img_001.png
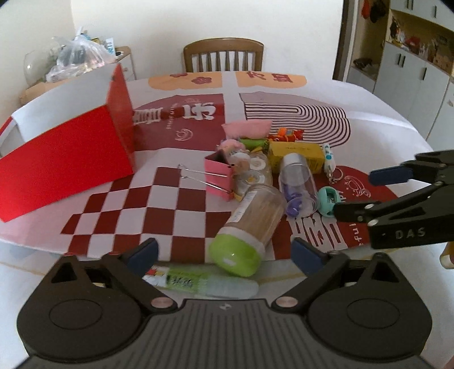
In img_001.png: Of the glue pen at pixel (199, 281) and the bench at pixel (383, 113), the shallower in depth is the glue pen.
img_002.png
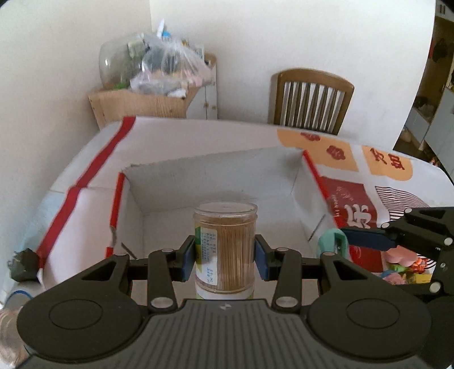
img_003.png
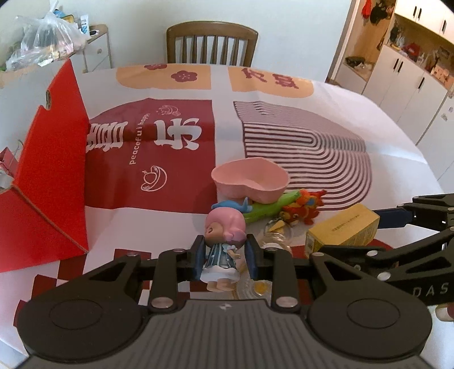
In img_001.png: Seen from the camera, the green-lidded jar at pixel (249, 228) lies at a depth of 16.5 centimetres.
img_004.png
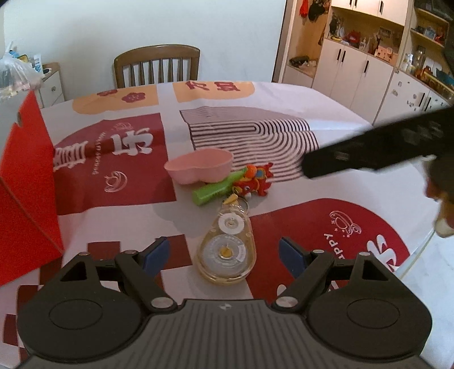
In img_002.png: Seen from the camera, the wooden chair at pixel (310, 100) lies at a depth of 105.6 centimetres.
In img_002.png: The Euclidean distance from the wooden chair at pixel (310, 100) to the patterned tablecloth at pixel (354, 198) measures 88.2 centimetres.
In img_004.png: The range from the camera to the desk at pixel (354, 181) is 27.4 centimetres.
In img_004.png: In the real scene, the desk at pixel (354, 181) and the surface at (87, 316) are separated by 33.0 centimetres, point to point.
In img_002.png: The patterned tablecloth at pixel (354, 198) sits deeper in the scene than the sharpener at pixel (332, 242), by 22.4 centimetres.
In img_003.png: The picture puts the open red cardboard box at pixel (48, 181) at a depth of 11.2 centimetres.
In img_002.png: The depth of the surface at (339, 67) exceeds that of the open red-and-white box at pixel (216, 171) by 56.1 centimetres.
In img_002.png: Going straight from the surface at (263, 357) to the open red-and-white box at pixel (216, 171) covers 28.4 centimetres.
